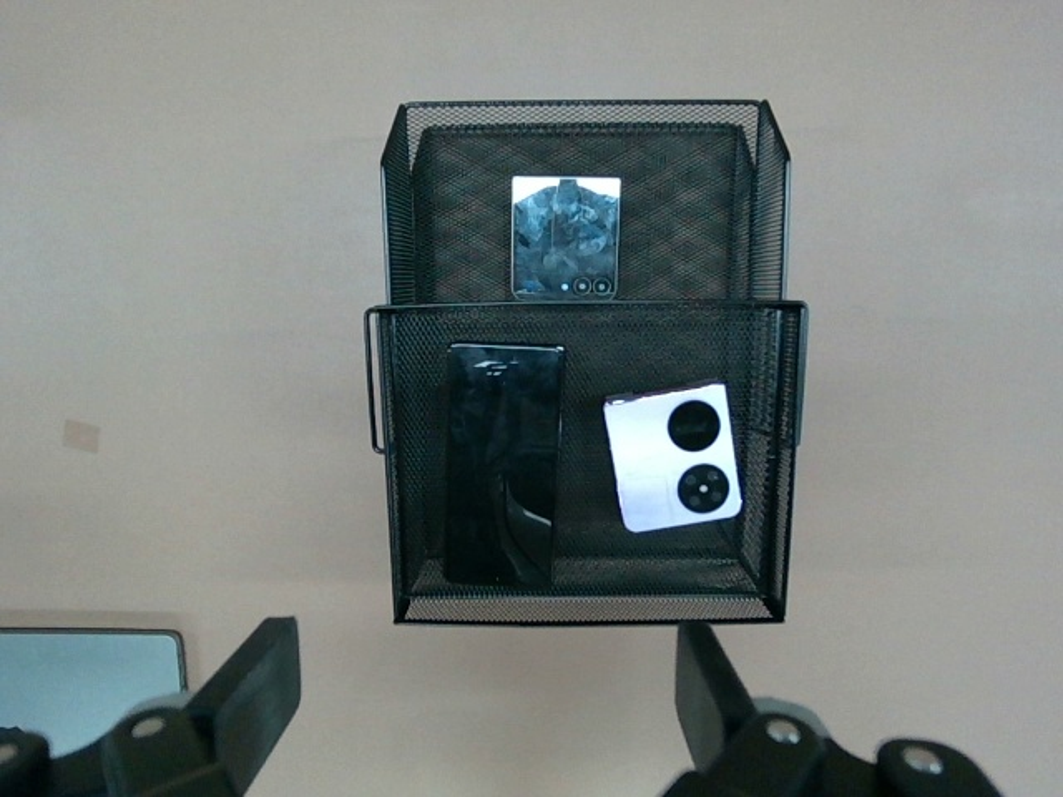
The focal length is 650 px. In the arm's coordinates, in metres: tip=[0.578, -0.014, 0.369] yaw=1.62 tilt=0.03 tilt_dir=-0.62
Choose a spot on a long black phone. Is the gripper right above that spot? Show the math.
Long black phone: pixel (504, 414)
Spot straight below the gripper: (521, 445)
Gap right in the picture ≈ -0.010 m
Gap up in the picture ≈ 0.019 m
Picture right, in the arm's axes = (cos(yaw), sin(yaw)) = (cos(1.62), sin(1.62)) = (-0.049, 0.999)
Picture up, in the arm's axes = (-sin(yaw), cos(yaw)) = (-0.999, -0.049)
Move = gap right · picture right + gap up · picture up = -0.010 · (-0.049, 0.999) + 0.019 · (-0.999, -0.049) = (-0.018, -0.011) m
Goal = tip + move = (0.578, -0.014) + (-0.018, -0.011) = (0.560, -0.025) m
Length of the move = √((-0.018)² + (-0.011)²) = 0.021 m
Lined up (within 0.02 m)? 0.021 ≥ 0.02, so no
